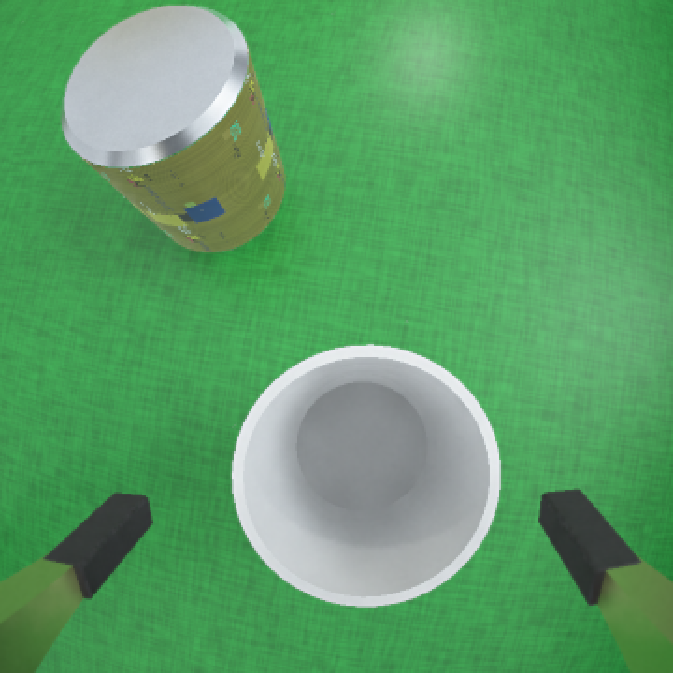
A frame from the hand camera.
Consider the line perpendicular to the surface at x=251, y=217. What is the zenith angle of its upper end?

90 deg

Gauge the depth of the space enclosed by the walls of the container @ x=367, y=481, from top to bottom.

9.6 centimeters

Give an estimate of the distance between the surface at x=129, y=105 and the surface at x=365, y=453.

18.1 centimeters

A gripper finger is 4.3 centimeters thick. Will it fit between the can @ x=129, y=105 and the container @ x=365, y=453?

yes

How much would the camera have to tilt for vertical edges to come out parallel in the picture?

83 deg

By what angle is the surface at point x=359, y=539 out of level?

87 deg

